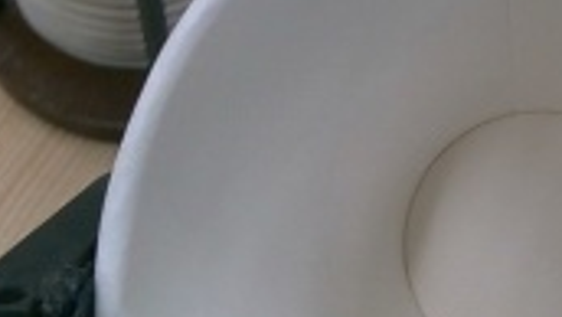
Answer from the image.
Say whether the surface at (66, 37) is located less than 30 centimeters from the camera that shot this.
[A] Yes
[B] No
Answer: A
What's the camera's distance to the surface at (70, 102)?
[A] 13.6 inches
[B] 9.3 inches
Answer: B
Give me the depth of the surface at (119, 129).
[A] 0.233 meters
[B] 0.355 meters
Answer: A
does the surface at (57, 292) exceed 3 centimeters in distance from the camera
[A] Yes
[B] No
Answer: A
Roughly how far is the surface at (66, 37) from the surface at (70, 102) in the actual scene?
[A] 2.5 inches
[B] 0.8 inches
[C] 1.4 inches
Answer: B
